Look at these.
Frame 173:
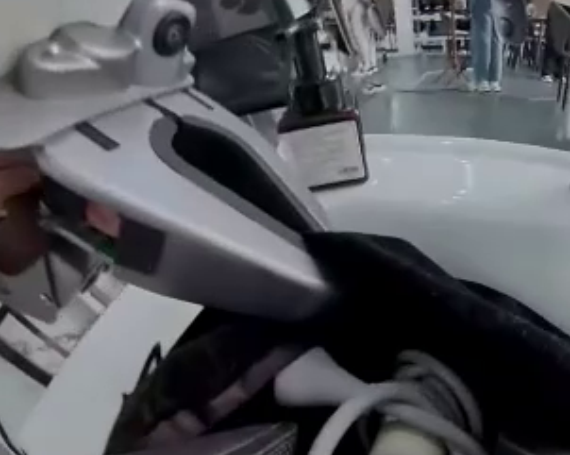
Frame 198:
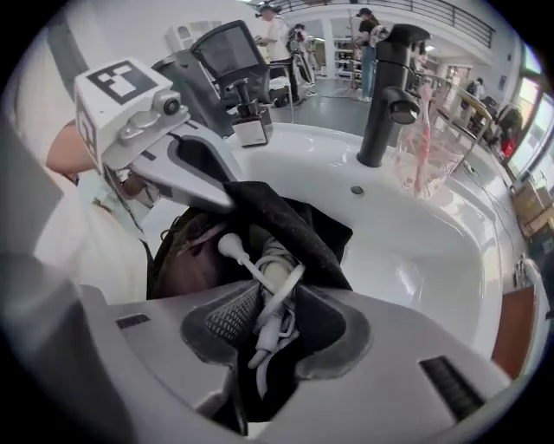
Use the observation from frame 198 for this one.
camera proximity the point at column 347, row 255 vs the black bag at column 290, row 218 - the black bag at column 290, row 218
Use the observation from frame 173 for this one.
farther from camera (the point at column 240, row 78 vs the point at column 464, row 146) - the point at column 240, row 78
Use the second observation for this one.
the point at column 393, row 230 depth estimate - 7.5in
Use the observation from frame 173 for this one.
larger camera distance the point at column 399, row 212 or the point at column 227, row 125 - the point at column 399, row 212
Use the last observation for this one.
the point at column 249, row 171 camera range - 11.7in
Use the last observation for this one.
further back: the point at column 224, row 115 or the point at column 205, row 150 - the point at column 224, row 115
